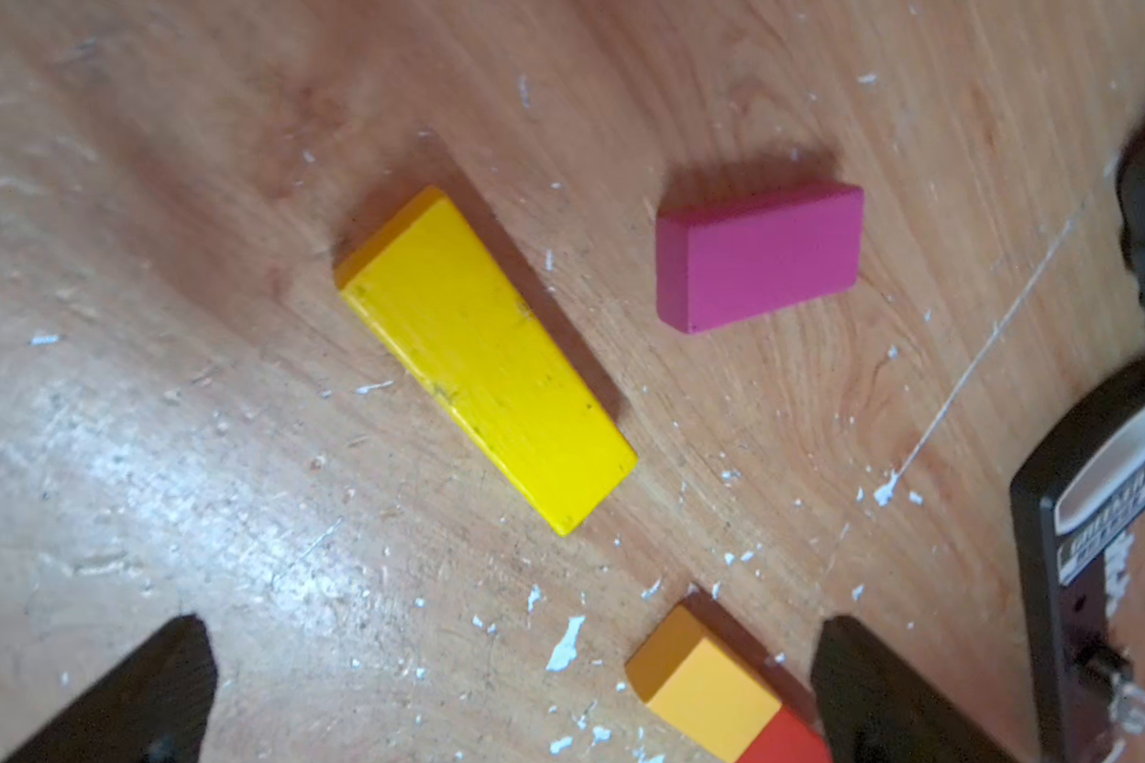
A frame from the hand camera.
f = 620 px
(1) How wide should I open the fingers to get around the loose yellow block at (487, 360), in millimeters? No need to be exact.
Solution: 30 mm.
(2) How much distance separates the camera from the loose magenta block at (755, 254)?
A: 234 mm B: 165 mm
Solution: B
(3) What's the actual width across the loose magenta block at (755, 254)?
A: 31 mm B: 252 mm C: 62 mm D: 125 mm
Solution: A
